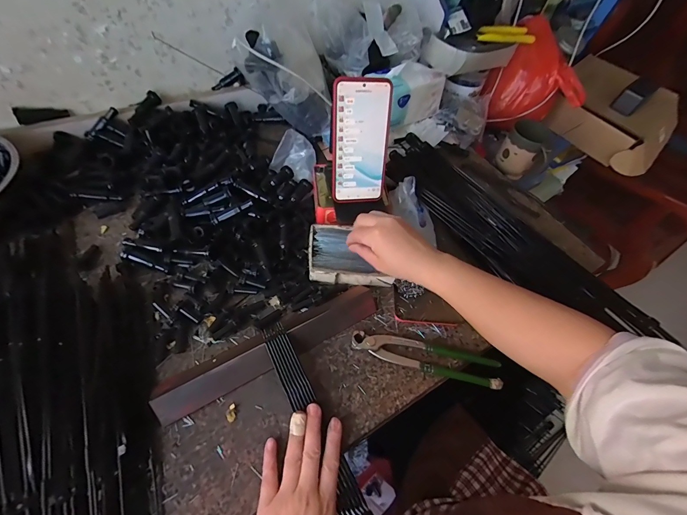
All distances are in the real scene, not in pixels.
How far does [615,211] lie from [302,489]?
1.371 meters

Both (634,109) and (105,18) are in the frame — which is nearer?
(105,18)

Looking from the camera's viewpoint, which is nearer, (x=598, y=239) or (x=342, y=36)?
(x=342, y=36)

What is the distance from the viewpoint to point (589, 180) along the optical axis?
3.546ft

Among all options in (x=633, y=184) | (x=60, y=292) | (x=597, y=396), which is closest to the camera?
(x=597, y=396)

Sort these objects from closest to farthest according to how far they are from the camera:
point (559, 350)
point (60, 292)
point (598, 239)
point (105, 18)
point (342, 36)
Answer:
1. point (559, 350)
2. point (60, 292)
3. point (105, 18)
4. point (342, 36)
5. point (598, 239)

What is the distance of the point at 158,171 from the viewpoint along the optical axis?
523 mm

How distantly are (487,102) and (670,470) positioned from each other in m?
0.748

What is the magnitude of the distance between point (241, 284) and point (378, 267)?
0.640 ft

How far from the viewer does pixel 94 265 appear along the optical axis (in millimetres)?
438

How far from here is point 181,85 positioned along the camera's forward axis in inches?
23.35

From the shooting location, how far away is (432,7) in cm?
64.8

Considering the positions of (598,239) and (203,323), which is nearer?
(203,323)

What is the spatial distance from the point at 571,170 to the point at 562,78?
1.505 feet

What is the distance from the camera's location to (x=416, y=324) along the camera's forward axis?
445mm

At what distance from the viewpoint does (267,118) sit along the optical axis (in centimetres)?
66.3

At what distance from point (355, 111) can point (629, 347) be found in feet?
1.278

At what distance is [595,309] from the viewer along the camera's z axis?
480 millimetres

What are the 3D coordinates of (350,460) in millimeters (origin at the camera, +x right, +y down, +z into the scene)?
(23, 657, 1003)

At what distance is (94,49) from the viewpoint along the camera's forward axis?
49.0cm

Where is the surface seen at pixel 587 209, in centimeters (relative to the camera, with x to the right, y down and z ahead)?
(94.7, -18.4, 121.6)

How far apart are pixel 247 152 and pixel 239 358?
1.232 feet

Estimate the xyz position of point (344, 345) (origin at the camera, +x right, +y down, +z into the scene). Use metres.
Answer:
(0.001, 0.117, 0.415)
